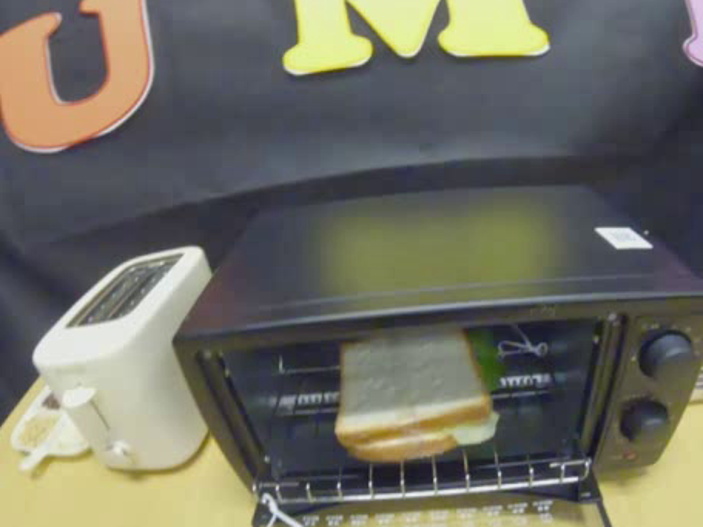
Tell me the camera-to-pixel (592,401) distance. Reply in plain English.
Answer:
It's roughly 29.6 centimeters from the lens.
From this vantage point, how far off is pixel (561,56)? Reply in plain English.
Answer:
Somewhere near 62.6 centimeters.
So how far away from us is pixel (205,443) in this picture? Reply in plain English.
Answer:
44.8 centimeters or so.
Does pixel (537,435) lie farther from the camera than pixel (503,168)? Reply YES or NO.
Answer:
NO
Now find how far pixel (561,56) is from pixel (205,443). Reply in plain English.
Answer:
Roughly 72.2 centimeters.
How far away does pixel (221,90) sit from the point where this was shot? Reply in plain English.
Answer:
Roughly 65.0 centimeters.
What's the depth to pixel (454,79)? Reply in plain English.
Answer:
Depth: 64.5 centimeters.
